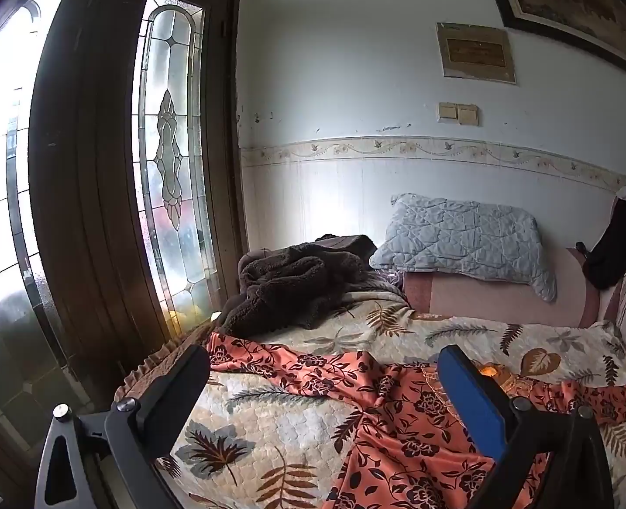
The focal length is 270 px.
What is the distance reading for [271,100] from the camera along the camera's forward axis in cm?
120.7

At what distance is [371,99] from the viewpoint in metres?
1.012

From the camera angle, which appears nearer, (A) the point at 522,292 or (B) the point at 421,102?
(A) the point at 522,292

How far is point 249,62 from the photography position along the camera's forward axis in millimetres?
1164

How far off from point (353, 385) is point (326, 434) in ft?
0.405

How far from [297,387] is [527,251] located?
0.773 metres

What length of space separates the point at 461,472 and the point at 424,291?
634 millimetres

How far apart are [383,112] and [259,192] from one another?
0.759m

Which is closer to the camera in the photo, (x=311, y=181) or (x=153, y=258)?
(x=153, y=258)

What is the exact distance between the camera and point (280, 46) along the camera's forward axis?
3.508 feet

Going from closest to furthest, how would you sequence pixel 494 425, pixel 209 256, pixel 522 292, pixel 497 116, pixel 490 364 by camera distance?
pixel 494 425
pixel 490 364
pixel 522 292
pixel 497 116
pixel 209 256

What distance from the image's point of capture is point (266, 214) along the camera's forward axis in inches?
55.95

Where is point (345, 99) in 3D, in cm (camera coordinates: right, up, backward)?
(14.2, 70.0, -105.9)

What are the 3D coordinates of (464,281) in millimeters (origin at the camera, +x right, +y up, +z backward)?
(495, -84, -775)

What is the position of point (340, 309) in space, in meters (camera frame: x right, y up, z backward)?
(0.088, -0.175, -0.833)

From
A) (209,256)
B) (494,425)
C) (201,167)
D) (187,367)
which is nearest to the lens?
(494,425)

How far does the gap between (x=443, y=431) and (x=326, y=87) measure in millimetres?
1325

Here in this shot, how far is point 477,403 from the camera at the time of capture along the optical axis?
0.225ft

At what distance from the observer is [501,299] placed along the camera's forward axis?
0.718 meters

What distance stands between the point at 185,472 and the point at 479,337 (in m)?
0.803

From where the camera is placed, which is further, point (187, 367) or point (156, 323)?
point (156, 323)

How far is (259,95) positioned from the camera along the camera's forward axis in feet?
4.003

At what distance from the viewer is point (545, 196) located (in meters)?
0.781
